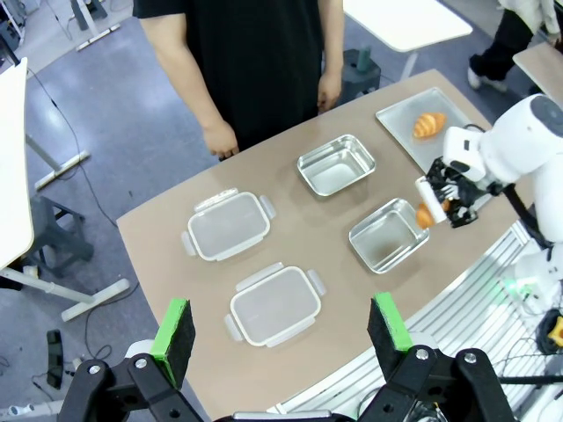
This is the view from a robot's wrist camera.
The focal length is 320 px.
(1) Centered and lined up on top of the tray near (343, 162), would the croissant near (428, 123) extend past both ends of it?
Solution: no
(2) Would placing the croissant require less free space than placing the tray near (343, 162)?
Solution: yes
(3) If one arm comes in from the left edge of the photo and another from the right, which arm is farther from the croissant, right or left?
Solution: left
